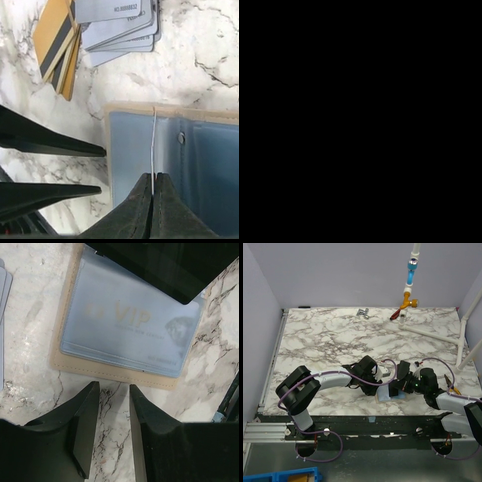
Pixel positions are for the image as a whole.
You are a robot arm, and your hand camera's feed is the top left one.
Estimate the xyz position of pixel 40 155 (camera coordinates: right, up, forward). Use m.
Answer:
(-0.088, -0.041, 0.383)

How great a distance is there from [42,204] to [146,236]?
0.585 ft

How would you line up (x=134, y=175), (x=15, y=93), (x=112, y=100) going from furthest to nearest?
(x=15, y=93) > (x=112, y=100) > (x=134, y=175)

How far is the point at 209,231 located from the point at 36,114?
12.63 inches

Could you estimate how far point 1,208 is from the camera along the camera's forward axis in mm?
193

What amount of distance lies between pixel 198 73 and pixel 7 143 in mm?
131

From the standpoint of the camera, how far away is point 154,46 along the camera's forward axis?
0.190 metres

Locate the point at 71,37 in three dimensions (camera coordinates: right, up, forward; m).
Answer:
(-0.037, 0.064, 0.269)

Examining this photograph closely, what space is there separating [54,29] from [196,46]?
17.1cm

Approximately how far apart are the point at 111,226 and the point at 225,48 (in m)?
0.098

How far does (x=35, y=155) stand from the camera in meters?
0.398

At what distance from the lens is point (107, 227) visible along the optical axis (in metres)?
0.085

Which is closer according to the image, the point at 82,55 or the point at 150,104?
the point at 150,104

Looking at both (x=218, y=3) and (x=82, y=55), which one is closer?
(x=218, y=3)

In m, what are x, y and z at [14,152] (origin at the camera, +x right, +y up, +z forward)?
(-0.144, -0.046, 0.478)

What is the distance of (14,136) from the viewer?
20.6 cm

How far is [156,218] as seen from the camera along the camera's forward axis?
0.090 metres

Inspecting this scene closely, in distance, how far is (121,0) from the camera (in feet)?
0.666

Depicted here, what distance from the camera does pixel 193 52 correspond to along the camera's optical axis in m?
0.163

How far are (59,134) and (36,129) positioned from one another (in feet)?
0.053

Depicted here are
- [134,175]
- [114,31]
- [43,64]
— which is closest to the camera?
[134,175]

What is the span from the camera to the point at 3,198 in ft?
0.640

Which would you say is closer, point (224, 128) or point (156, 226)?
point (156, 226)
